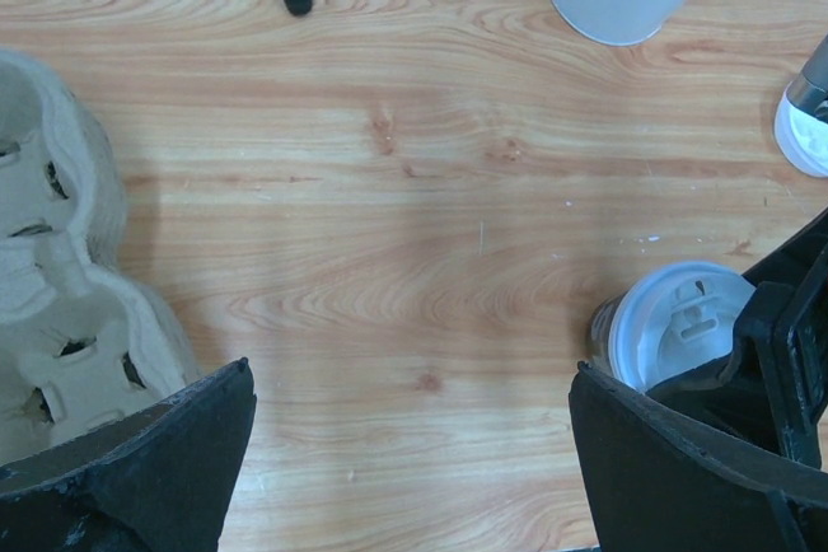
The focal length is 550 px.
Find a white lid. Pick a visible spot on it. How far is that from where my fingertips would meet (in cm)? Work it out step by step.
Where the fingertips would meet: at (411, 375), depth ≈ 14.9 cm
White lid: at (682, 305), depth ≈ 28.2 cm
Forward = object depth - fingertip depth = 28.2 - 14.9 = 13.3 cm
Right of the fingertips ≈ 13.8 cm
Down from the fingertips ≈ -2.0 cm
Total distance = √(forward² + right² + down²) = √(13.3² + 13.8² + (-2.0)²) = 19.3 cm
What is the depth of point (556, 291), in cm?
38.3
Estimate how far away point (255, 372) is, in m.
0.338
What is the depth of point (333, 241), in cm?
35.7
